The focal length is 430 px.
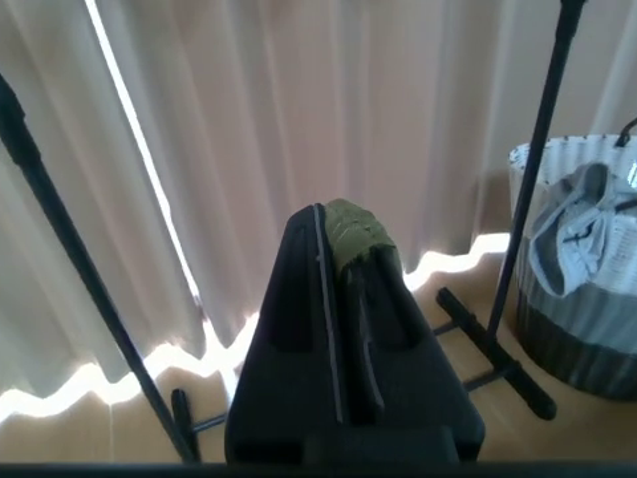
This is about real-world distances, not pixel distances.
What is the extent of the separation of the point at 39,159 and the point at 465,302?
1047 mm

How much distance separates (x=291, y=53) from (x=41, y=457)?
103.2cm

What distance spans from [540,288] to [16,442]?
48.14 inches

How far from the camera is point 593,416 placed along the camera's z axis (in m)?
0.936

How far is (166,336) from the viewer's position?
1.062 meters

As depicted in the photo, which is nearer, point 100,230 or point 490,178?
point 100,230

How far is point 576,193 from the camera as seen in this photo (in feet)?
2.312

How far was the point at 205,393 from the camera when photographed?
1.041 metres

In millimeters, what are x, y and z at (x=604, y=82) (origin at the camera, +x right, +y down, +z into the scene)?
(729, -399, 1137)

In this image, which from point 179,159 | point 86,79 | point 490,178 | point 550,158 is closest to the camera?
point 86,79

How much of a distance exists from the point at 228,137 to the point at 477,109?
58.7 cm

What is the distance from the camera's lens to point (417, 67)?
88.4 centimetres

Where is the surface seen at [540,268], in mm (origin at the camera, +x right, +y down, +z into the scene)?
(387, 52, 775)

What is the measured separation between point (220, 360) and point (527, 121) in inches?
38.77

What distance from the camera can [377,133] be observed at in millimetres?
961

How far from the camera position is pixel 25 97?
656mm

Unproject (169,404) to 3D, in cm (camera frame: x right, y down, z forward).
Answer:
(-36.3, 39.9, 101.9)

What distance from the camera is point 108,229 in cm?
85.8

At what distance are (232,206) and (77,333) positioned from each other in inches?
17.87

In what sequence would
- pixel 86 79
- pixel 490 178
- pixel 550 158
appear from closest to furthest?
1. pixel 86 79
2. pixel 550 158
3. pixel 490 178

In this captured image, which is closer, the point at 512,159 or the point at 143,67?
the point at 143,67

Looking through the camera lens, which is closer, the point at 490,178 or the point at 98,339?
the point at 98,339

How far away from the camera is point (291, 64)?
0.798 metres
